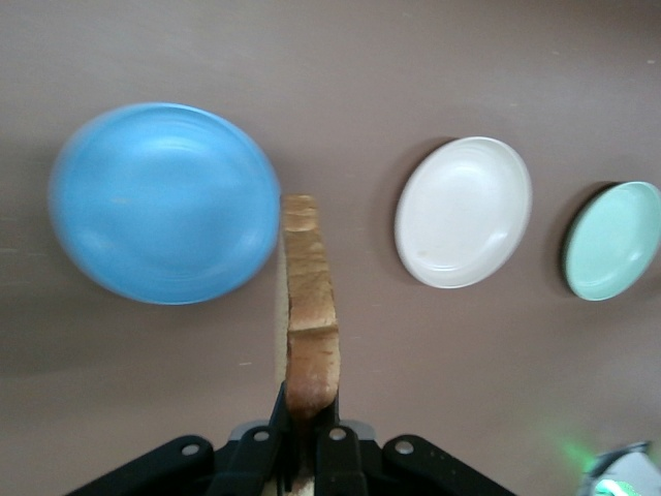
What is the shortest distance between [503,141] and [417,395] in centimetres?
39.8

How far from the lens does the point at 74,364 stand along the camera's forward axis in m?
0.430

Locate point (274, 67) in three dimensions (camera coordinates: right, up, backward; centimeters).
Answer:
(-6.0, 18.6, -40.0)

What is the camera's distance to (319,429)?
0.408 ft

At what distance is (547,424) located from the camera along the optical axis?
0.791m

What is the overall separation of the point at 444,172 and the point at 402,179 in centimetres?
5.6

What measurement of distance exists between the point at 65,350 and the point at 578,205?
28.08 inches

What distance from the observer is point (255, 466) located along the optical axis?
0.325 ft

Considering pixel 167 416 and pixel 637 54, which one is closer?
pixel 167 416

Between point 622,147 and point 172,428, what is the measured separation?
752 mm

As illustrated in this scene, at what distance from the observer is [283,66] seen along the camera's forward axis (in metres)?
0.403

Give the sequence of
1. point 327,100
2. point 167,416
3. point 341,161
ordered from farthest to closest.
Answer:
point 167,416 → point 341,161 → point 327,100

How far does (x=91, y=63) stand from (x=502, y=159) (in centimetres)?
47.0

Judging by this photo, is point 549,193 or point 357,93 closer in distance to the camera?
point 357,93

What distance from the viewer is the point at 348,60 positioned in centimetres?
42.3

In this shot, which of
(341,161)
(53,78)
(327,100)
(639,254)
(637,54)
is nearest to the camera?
(53,78)

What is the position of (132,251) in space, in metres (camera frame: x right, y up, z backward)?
(-0.205, 0.001, -0.405)

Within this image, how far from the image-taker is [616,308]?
0.739 m

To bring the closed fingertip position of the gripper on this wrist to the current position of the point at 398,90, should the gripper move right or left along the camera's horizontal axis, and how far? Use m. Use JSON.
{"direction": "right", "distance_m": 0.083}

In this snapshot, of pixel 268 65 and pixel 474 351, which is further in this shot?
pixel 474 351

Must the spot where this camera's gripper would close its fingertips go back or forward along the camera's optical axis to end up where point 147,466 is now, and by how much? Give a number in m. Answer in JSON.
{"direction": "back", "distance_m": 0.063}

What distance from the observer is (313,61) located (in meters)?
0.411

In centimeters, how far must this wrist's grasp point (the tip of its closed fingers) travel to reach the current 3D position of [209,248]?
30.0

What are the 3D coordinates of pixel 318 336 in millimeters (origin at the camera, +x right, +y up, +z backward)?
(-5, -26, -124)

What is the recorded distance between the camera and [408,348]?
0.590 meters

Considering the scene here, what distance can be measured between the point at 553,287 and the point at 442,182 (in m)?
0.312

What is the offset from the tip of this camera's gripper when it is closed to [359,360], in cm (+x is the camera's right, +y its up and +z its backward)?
(4.7, -9.0, -40.2)
